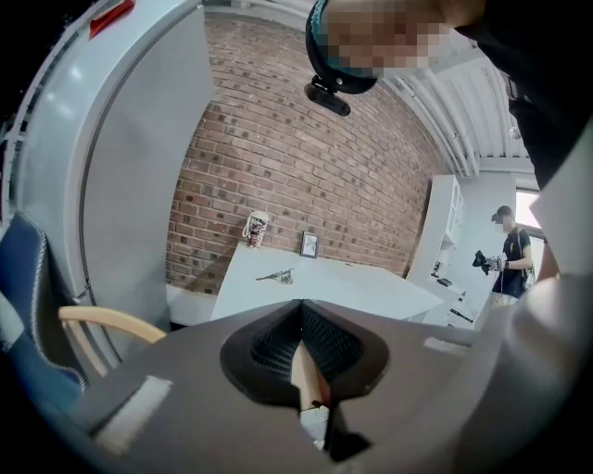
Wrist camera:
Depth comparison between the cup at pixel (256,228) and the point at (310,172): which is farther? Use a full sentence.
Between the point at (310,172) and the cup at pixel (256,228), the one that lies farther from the camera is the point at (310,172).

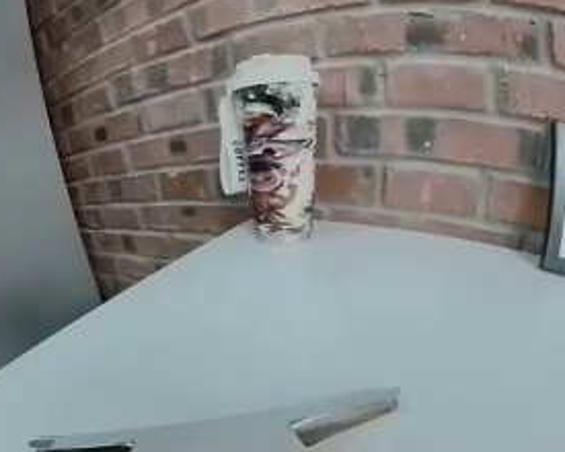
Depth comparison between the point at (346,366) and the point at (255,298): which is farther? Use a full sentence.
Between the point at (255,298) and the point at (346,366), the one that lies farther from the camera is the point at (255,298).

